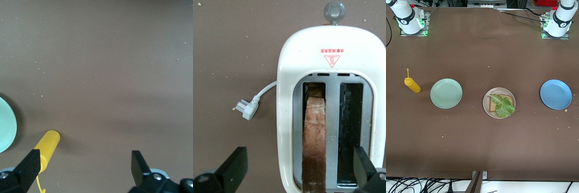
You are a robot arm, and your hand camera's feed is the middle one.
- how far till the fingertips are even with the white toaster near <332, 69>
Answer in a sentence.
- The remaining forward travel before the fingers are even with the white toaster near <332, 69> is 3.8 centimeters.
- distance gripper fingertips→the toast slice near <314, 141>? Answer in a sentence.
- Measured from the fingertips, the toast slice near <314, 141> is 3.0 centimeters away.
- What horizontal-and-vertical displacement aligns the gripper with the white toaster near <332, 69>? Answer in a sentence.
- The sideways and vertical offset from the gripper's axis to the white toaster near <332, 69> is 3.2 centimeters to the right and 7.2 centimeters up.
